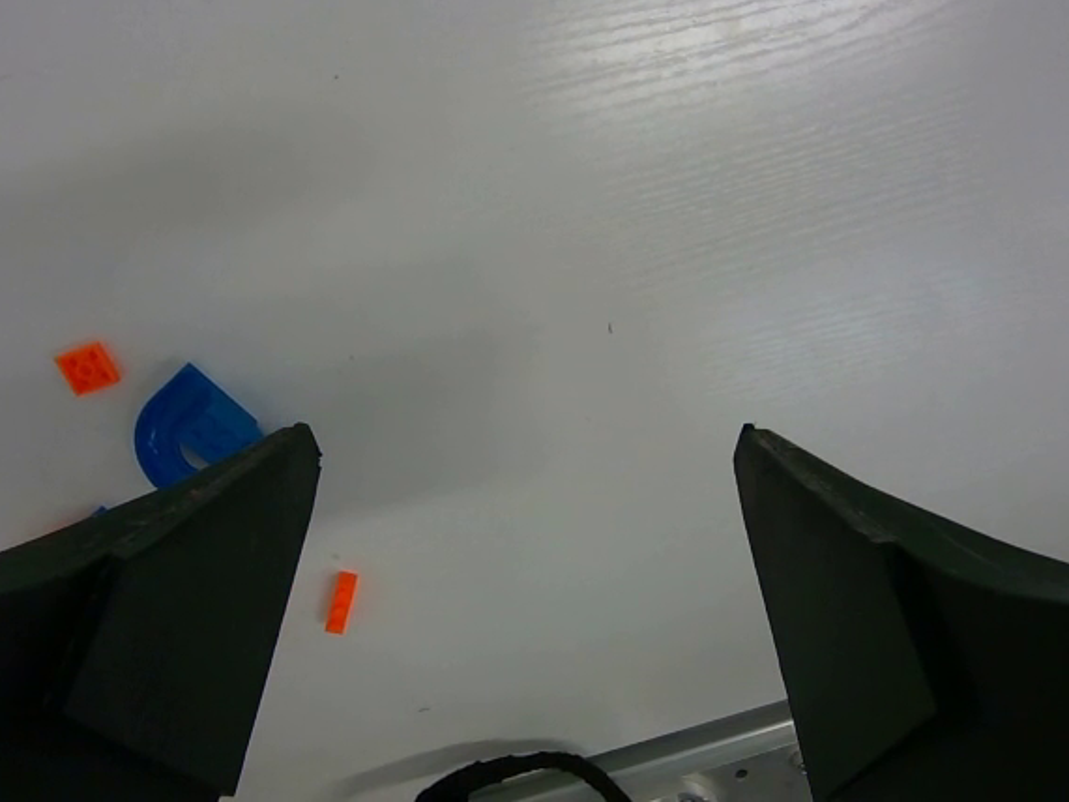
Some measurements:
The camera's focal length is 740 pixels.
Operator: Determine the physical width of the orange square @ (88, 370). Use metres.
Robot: 0.018 metres.
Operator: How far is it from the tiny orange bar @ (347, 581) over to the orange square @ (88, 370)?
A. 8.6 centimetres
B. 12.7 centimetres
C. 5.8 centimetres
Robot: B
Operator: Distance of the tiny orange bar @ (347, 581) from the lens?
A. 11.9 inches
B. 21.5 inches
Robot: A
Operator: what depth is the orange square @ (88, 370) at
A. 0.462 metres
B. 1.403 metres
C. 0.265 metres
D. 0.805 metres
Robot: C
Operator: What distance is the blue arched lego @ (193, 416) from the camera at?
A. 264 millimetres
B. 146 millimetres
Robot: A
